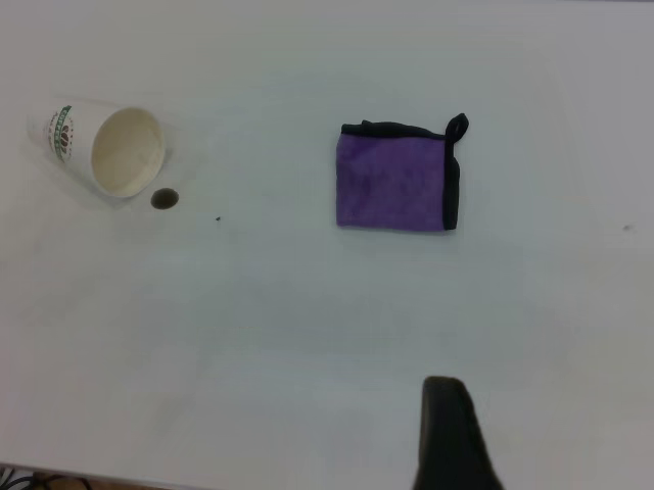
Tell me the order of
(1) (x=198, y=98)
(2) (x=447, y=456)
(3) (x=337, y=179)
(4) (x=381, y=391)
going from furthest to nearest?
1. (1) (x=198, y=98)
2. (3) (x=337, y=179)
3. (4) (x=381, y=391)
4. (2) (x=447, y=456)

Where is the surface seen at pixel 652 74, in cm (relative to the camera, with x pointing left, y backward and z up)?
(-33.9, -64.2, 18.1)

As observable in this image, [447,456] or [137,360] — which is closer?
[447,456]

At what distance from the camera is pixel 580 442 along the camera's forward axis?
0.455m

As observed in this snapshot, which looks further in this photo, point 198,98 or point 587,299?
point 198,98

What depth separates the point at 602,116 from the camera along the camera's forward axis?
616mm

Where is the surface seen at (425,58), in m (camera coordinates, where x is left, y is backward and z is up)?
(-0.113, -0.680, 0.209)

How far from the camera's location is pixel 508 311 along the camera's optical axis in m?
0.514

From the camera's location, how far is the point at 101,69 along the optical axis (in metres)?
0.710

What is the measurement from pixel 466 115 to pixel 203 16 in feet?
1.116

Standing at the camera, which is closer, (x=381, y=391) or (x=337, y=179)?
(x=381, y=391)

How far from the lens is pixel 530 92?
0.641 meters

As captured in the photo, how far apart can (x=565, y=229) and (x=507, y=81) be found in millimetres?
189

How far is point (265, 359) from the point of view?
50.8 centimetres

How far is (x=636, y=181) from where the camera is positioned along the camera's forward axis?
0.573m

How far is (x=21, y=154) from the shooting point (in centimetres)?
65.0

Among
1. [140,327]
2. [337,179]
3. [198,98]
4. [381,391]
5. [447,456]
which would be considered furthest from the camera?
[198,98]

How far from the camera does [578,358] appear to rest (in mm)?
489

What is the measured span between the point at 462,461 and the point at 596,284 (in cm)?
47.6

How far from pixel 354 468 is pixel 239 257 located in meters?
0.210

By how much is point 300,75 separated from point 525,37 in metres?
0.249

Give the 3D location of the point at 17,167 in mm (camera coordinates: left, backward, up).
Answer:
(310, -641, 84)

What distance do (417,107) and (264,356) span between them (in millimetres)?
307
